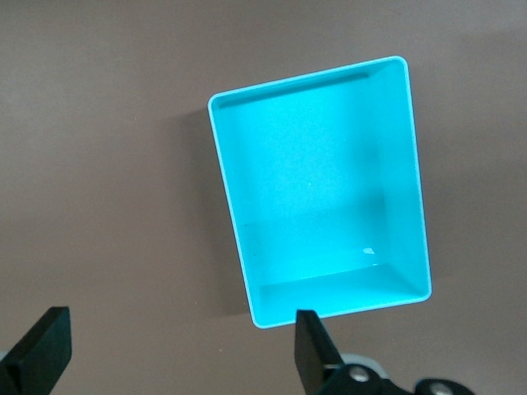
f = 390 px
shift to point the gripper at the turquoise bin at column 316, row 147	Right: 16.9 cm, up: 5.8 cm
remaining stroke from the jaw tips to the turquoise bin at column 316, row 147	41.3 cm
